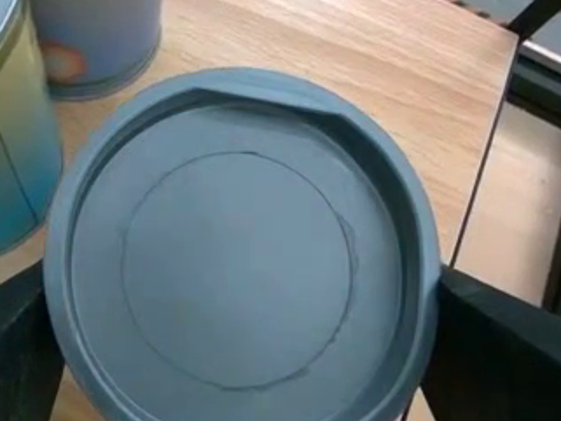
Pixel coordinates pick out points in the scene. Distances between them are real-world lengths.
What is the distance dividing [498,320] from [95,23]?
0.13m

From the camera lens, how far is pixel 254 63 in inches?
8.67

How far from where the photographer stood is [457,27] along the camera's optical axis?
0.25 m

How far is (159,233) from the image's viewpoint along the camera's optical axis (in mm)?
92

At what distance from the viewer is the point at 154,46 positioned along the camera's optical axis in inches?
7.99

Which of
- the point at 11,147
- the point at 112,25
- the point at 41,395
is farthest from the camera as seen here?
the point at 112,25

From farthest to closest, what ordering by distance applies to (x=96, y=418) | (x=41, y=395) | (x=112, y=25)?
1. (x=96, y=418)
2. (x=112, y=25)
3. (x=41, y=395)

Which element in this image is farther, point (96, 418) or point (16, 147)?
point (96, 418)

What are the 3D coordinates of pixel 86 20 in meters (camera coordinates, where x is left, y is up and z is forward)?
(0.055, 0.054, 0.155)

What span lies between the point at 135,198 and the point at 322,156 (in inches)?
1.28

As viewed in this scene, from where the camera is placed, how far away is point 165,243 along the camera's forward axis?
0.09 m

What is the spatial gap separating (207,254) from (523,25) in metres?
0.21

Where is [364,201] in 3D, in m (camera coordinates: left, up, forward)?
(-0.014, 0.002, 0.101)

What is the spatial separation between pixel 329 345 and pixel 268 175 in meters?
0.03

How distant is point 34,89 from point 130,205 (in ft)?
0.17

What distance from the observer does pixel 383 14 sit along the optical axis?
0.798ft

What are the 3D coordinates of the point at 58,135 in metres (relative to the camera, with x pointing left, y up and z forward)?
(0.069, 0.023, 0.171)

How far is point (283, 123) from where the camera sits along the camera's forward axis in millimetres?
99

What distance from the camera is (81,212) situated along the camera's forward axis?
90 mm

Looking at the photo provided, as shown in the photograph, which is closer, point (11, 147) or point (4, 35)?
point (4, 35)

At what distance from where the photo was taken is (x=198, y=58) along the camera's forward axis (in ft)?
0.70

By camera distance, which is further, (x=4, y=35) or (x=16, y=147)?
(x=16, y=147)
